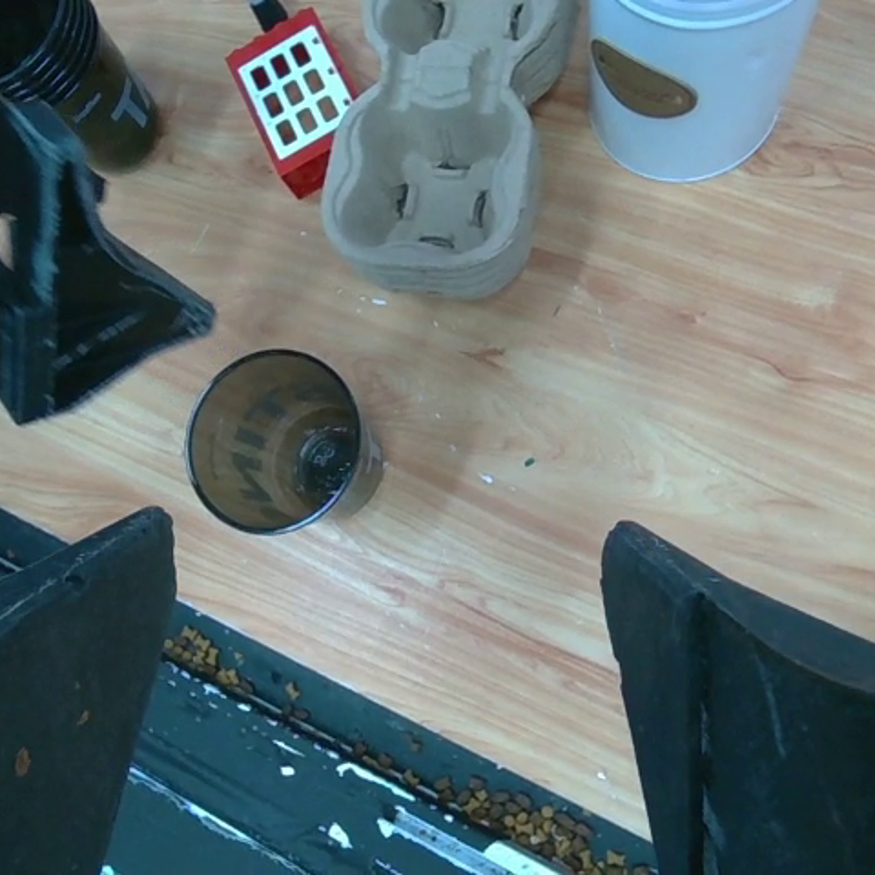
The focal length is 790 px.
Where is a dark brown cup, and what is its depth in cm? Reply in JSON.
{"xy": [276, 442], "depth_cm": 44.6}
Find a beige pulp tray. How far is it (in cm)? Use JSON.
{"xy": [436, 164], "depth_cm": 43.4}
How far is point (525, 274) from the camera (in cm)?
45.4
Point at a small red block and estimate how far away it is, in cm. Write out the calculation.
Position in the image: (290, 73)
Opposite edges: (255, 124), (346, 79)
Apparent size = √((346 - 255)² + (124 - 79)²) = 102 px
Physical size ≈ 6.2 cm
Distance = focal length × physical size / apparent size = 790 × 6.2 / 102 = 48.0 cm
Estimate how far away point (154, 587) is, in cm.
13.9
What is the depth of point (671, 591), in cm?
10.7
